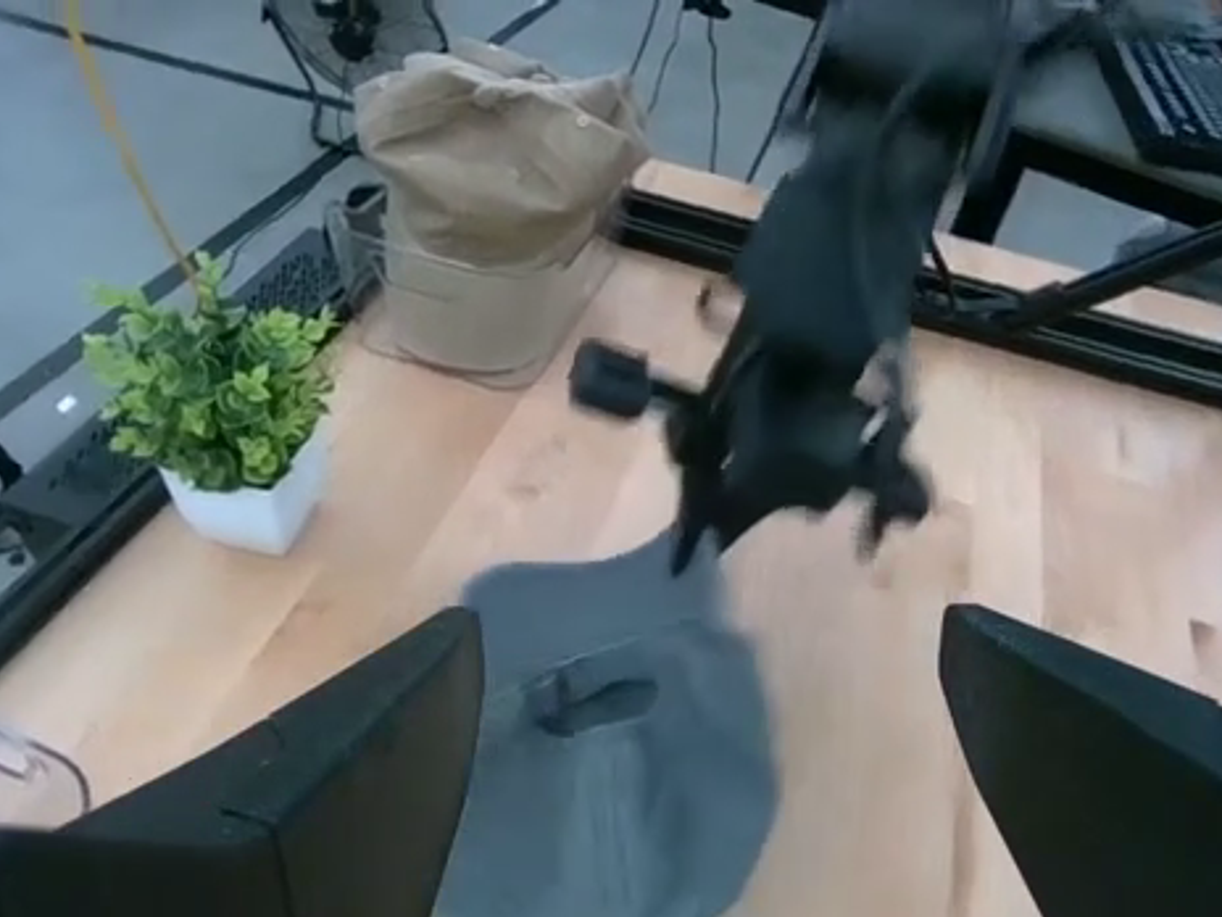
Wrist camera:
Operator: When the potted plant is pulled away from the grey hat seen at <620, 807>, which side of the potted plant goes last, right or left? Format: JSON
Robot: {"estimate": "right"}
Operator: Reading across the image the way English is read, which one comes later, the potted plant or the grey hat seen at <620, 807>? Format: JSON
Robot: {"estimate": "the grey hat"}
